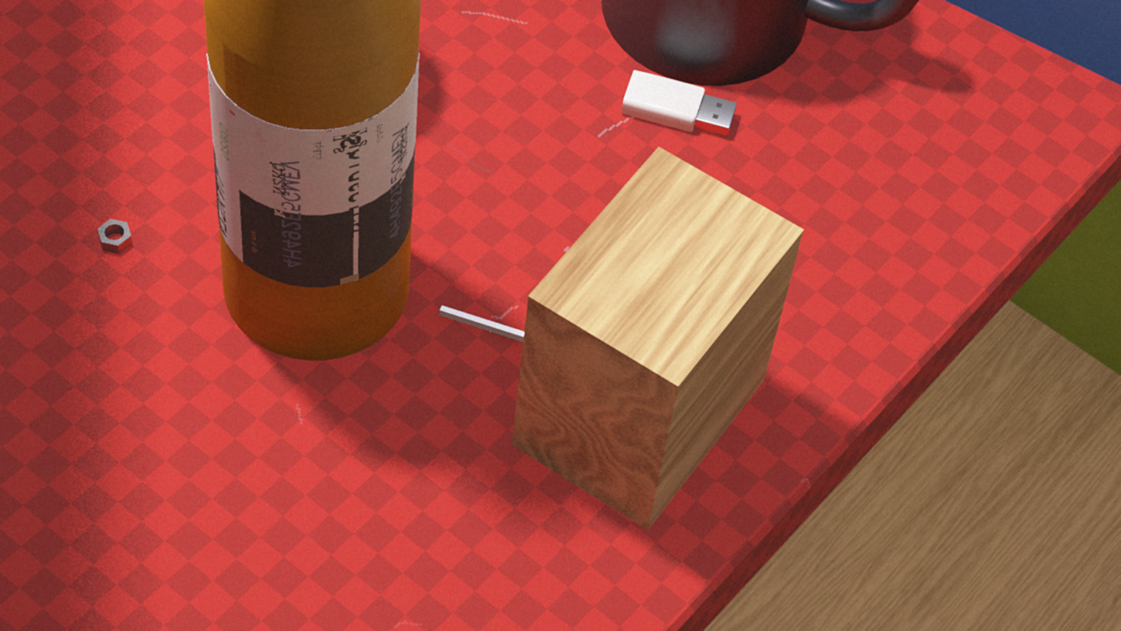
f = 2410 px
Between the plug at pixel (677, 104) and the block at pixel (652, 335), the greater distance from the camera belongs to the plug.
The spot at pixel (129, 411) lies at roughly 75 cm from the camera.
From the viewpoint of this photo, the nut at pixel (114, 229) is 78 cm away.
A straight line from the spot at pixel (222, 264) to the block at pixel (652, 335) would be 16 cm long.
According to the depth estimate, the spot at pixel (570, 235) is 80 cm from the camera.
